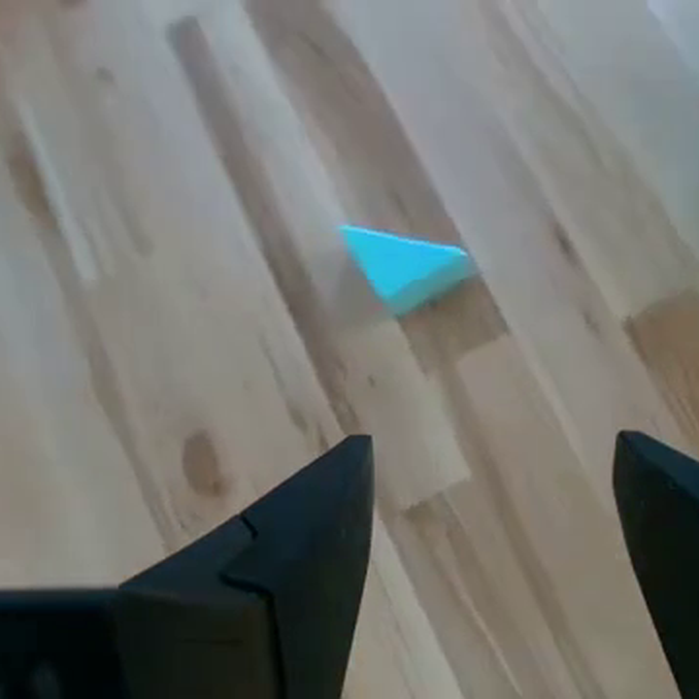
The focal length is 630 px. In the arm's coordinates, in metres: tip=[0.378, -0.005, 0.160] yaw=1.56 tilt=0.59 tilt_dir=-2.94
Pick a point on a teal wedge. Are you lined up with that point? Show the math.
Teal wedge: pixel (402, 266)
Spot straight below the gripper: (519, 475)
Error right in the picture ≈ -0.046 m
Error up in the picture ≈ 0.085 m
Picture right, in the arm's axes = (cos(yaw), sin(yaw)) = (cos(1.56), sin(1.56)) = (0.011, 1.000)
Picture up, in the arm's axes = (-sin(yaw), cos(yaw)) = (-1.000, 0.011)
Move = error right × picture right + error up × picture up = -0.046 × (0.011, 1.000) + 0.085 × (-1.000, 0.011) = (-0.086, -0.045) m
Goal = tip + move = (0.378, -0.005) + (-0.086, -0.045) = (0.292, -0.050) m
Length of the move = √((-0.086)² + (-0.045)²) = 0.097 m
Lined up (within 0.02 m)? 0.097 ≥ 0.02, so no
